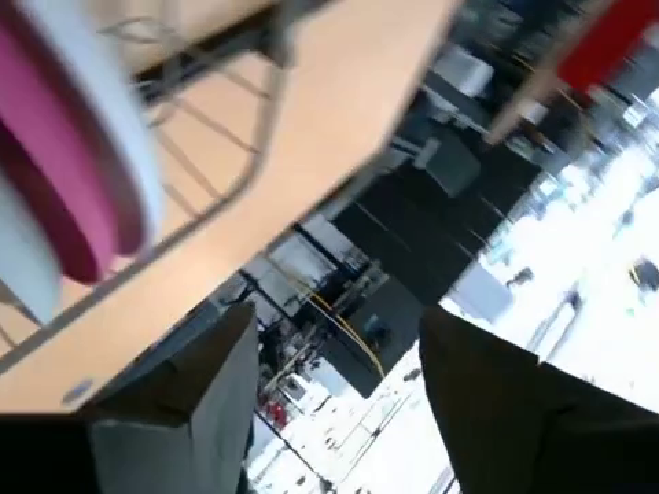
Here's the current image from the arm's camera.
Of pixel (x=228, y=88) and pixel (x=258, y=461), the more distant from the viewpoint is pixel (x=258, y=461).
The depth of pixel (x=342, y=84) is 83.6 centimeters.
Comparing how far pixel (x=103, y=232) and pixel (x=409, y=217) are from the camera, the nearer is pixel (x=103, y=232).
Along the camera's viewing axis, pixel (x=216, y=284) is 113.2 centimeters out.
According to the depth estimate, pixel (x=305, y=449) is 420.8 centimeters from the camera.
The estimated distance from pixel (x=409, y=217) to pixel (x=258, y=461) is 287.7 centimeters.
